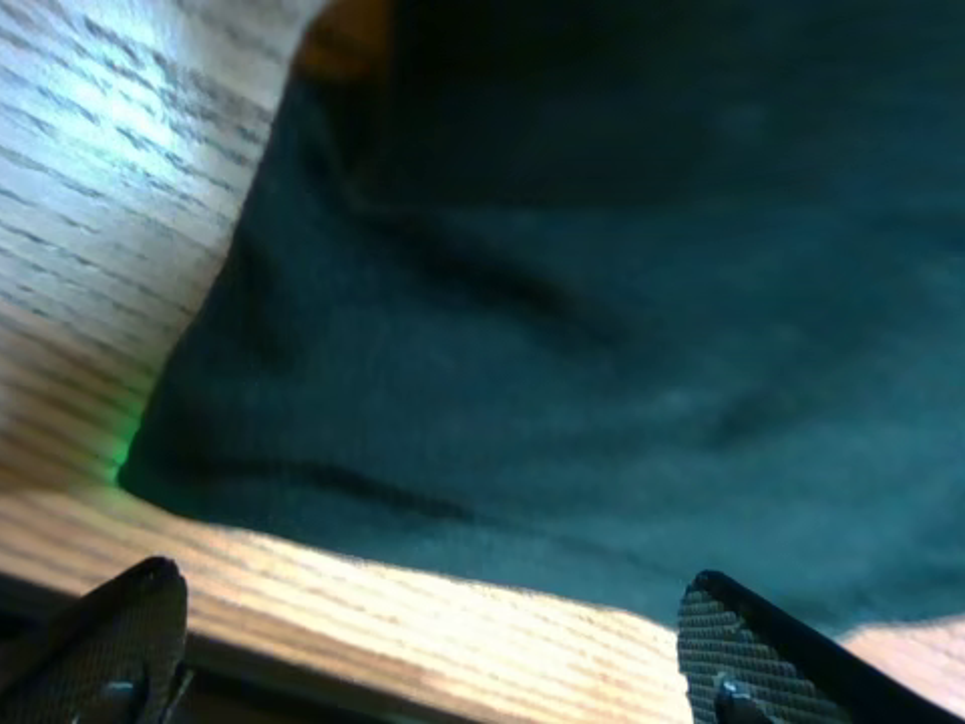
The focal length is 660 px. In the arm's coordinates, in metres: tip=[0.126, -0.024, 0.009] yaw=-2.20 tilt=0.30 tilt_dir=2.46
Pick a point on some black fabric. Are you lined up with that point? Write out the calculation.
Black fabric: at (632, 334)
Where the gripper would land: (434, 477)
Error right in the picture ≈ 0.026 m
Error up in the picture ≈ 0.032 m
Picture right, in the arm's axes = (cos(yaw), sin(yaw)) = (cos(-2.20), sin(-2.20)) = (-0.589, -0.808)
Picture up, in the arm's axes = (-sin(yaw), cos(yaw)) = (0.808, -0.589)
Move = error right · picture right + error up · picture up = 0.026 · (-0.589, -0.808) + 0.032 · (0.808, -0.589) = (0.011, -0.040) m
New position = tip + move = (0.126, -0.024) + (0.011, -0.040) = (0.137, -0.064) m
Distance to move = √(0.011² + (-0.040)²) = 0.041 m
Lined up (within 0.02 m)? 0.041 ≥ 0.02, so no
